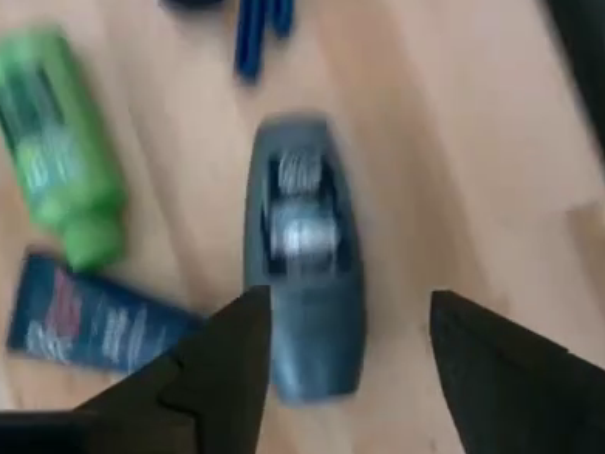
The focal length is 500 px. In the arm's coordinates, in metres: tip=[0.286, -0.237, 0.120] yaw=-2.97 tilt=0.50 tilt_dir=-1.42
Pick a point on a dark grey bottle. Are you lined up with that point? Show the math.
Dark grey bottle: pixel (302, 273)
Going straight down, the gripper lands at: (334, 304)
Error right in the picture ≈ -0.011 m
Error up in the picture ≈ 0.011 m
Picture right, in the arm's axes = (cos(yaw), sin(yaw)) = (cos(-2.97), sin(-2.97)) = (-0.985, -0.171)
Picture up, in the arm's axes = (-sin(yaw), cos(yaw)) = (0.171, -0.985)
Move = error right · picture right + error up · picture up = -0.011 · (-0.985, -0.171) + 0.011 · (0.171, -0.985) = (0.013, -0.009) m
Goal = tip + move = (0.286, -0.237) + (0.013, -0.009) = (0.299, -0.246) m
Length of the move = √(0.013² + (-0.009)²) = 0.016 m
Lined up (within 0.02 m)? 0.016 < 0.02, so yes
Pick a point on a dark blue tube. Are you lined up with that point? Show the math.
Dark blue tube: pixel (93, 318)
Going straight down, the gripper lands at: (334, 304)
Error right in the picture ≈ -0.096 m
Error up in the picture ≈ -0.006 m
Picture right, in the arm's axes = (cos(yaw), sin(yaw)) = (cos(-2.97), sin(-2.97)) = (-0.985, -0.171)
Picture up, in the arm's axes = (-sin(yaw), cos(yaw)) = (0.171, -0.985)
Move = error right · picture right + error up · picture up = -0.096 · (-0.985, -0.171) + (-0.006) · (0.171, -0.985) = (0.094, 0.022) m
Goal = tip + move = (0.286, -0.237) + (0.094, 0.022) = (0.380, -0.215) m
Length of the move = √(0.094² + 0.022²) = 0.097 m
Lined up (within 0.02 m)? 0.097 ≥ 0.02, so no
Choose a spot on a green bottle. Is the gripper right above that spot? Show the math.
Green bottle: pixel (47, 140)
Going straight down, the gripper lands at: (334, 304)
Error right in the picture ≈ -0.113 m
Error up in the picture ≈ 0.064 m
Picture right, in the arm's axes = (cos(yaw), sin(yaw)) = (cos(-2.97), sin(-2.97)) = (-0.985, -0.171)
Picture up, in the arm's axes = (-sin(yaw), cos(yaw)) = (0.171, -0.985)
Move = error right · picture right + error up · picture up = -0.113 · (-0.985, -0.171) + 0.064 · (0.171, -0.985) = (0.122, -0.044) m
Goal = tip + move = (0.286, -0.237) + (0.122, -0.044) = (0.408, -0.281) m
Length of the move = √(0.122² + (-0.044)²) = 0.130 m
Lined up (within 0.02 m)? 0.130 ≥ 0.02, so no
